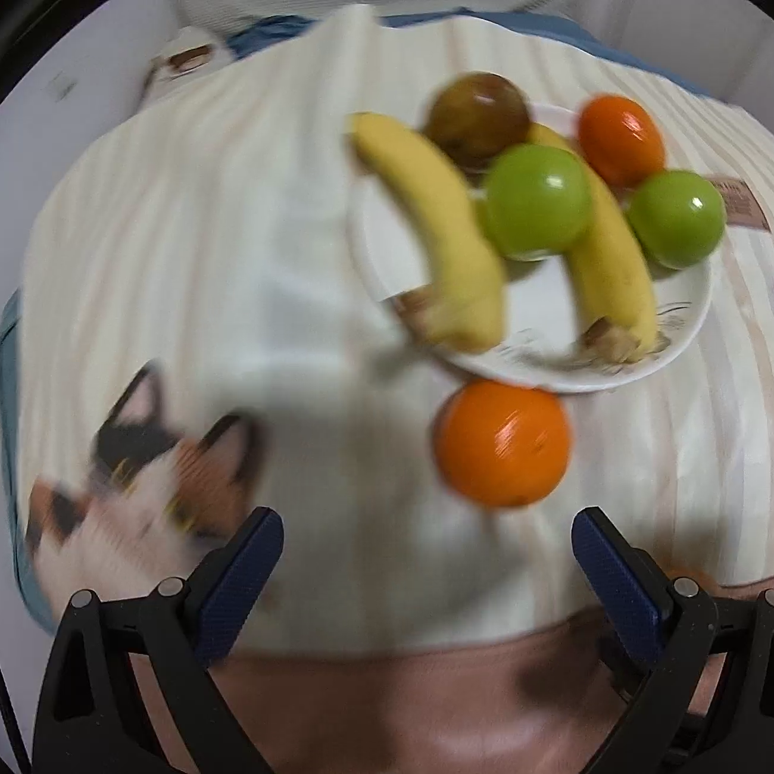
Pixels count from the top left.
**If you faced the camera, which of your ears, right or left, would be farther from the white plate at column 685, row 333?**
right

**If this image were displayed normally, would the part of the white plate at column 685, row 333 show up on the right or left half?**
right

